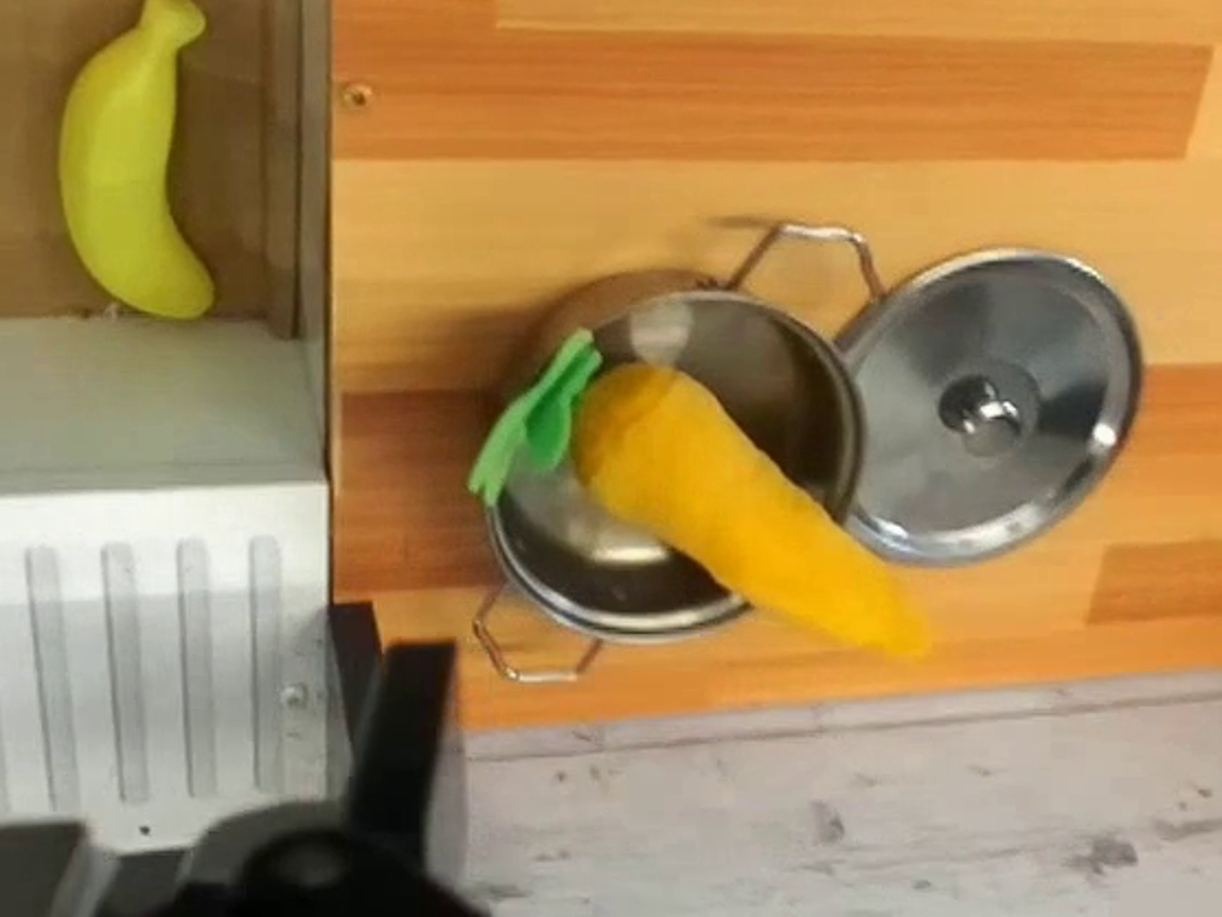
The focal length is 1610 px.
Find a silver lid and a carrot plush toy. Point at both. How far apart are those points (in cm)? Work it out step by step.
Silver lid: at (988, 404), depth ≈ 45.5 cm
Carrot plush toy: at (751, 518), depth ≈ 41.2 cm
Gap across the image ≈ 7.7 cm
Depth gap = 45.5 − 41.2 = 4.3 cm
Distance = √(gap across the image² + depth gap²) = √(7.7² + 4.3²) = 8.8 cm
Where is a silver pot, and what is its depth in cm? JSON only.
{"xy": [584, 558], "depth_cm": 43.5}
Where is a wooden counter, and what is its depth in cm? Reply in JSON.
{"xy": [762, 97], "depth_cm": 40.0}
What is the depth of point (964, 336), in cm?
44.6
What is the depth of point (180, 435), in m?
0.437
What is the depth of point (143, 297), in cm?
47.1
